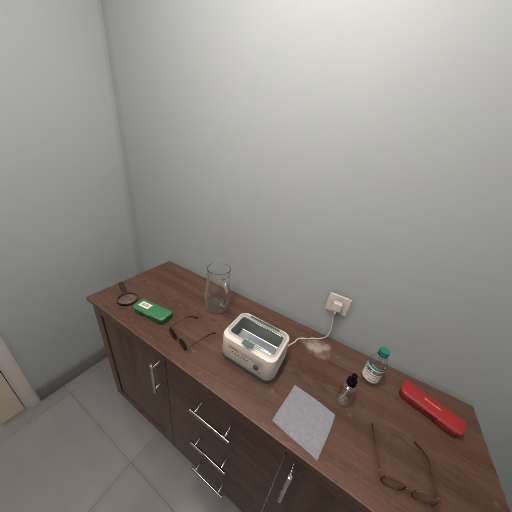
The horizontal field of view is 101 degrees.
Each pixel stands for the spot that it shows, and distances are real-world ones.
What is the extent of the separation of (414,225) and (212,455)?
1156mm

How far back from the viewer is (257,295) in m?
1.066

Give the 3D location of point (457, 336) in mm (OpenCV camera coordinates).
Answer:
(657, 263, 687)

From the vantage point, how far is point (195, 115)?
89.2 centimetres

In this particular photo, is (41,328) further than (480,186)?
Yes

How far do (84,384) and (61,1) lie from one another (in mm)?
1950

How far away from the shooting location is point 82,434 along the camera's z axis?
114.3cm

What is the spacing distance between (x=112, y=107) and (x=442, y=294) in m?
1.669

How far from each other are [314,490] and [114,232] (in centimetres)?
151.0

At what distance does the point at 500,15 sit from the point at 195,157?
0.952 meters

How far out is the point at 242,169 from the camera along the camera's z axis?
2.849ft

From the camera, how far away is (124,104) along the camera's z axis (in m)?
1.076

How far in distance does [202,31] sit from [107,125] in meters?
0.691

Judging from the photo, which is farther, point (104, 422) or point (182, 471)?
point (104, 422)

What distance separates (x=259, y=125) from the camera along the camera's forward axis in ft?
2.538

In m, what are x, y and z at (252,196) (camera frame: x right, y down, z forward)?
(-0.015, -0.251, 0.888)

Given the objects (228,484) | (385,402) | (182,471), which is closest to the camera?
(385,402)

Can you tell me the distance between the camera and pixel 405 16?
0.511m

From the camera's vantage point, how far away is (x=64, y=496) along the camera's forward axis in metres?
0.946

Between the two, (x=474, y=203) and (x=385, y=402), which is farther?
(x=385, y=402)

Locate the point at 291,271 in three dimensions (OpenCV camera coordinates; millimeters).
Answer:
(155, 68, 917)

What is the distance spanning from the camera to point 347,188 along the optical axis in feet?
2.297

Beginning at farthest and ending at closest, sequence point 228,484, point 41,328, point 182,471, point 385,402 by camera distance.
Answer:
point 41,328 > point 182,471 > point 228,484 > point 385,402
